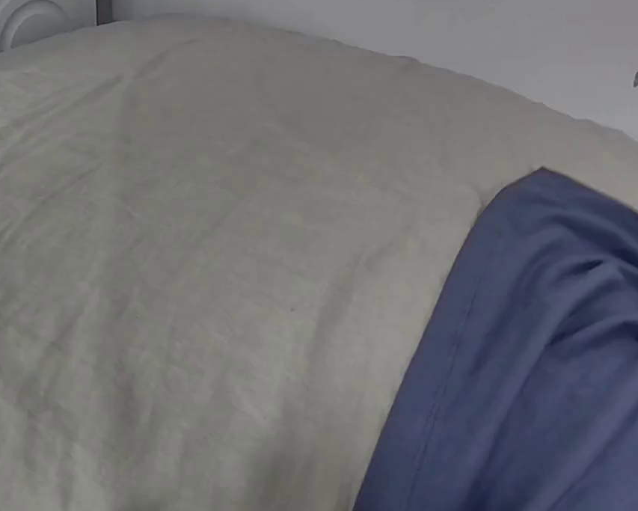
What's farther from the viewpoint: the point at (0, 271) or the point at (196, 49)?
The point at (196, 49), I'd say.
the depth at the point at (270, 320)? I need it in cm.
20.5 cm from the camera.
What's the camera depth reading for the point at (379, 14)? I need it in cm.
105.8 cm, roughly.
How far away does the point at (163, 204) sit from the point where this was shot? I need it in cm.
27.4 cm.
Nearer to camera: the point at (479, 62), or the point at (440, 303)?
The point at (440, 303), I think.
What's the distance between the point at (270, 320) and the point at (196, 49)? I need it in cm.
I get 64.4 cm.
